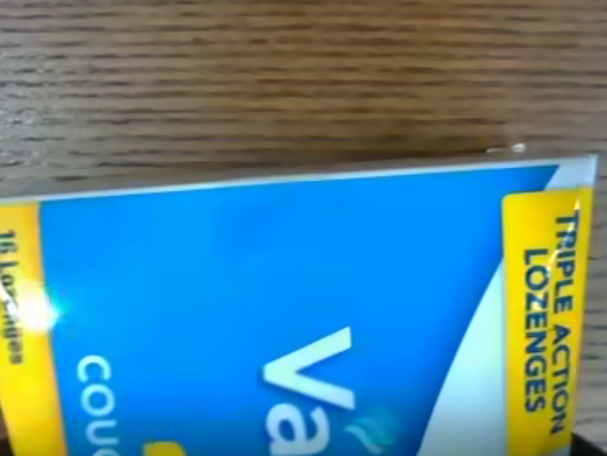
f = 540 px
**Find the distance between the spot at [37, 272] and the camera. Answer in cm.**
6.4 cm

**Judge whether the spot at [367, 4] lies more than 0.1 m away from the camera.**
no

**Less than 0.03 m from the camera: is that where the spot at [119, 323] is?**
no

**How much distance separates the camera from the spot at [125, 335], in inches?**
2.6 in

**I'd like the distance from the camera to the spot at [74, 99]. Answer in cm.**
9.0 cm

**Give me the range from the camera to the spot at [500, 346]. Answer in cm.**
6.5 cm

